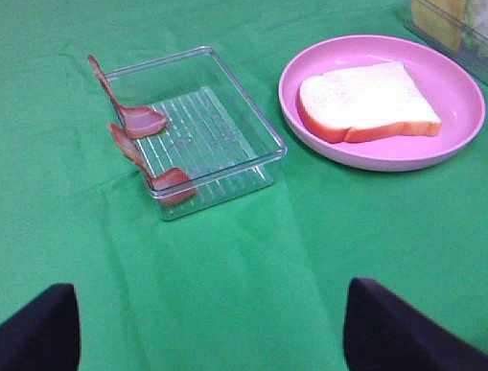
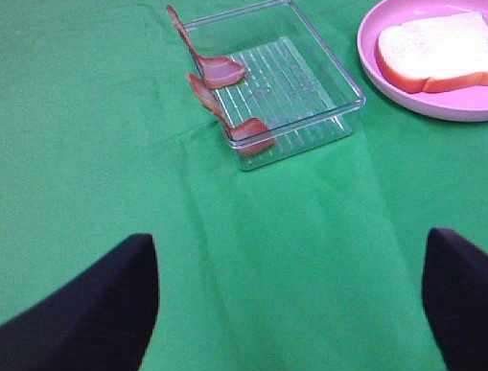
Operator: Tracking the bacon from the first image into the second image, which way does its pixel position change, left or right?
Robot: right
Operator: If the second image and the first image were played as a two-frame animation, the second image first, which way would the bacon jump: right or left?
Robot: left
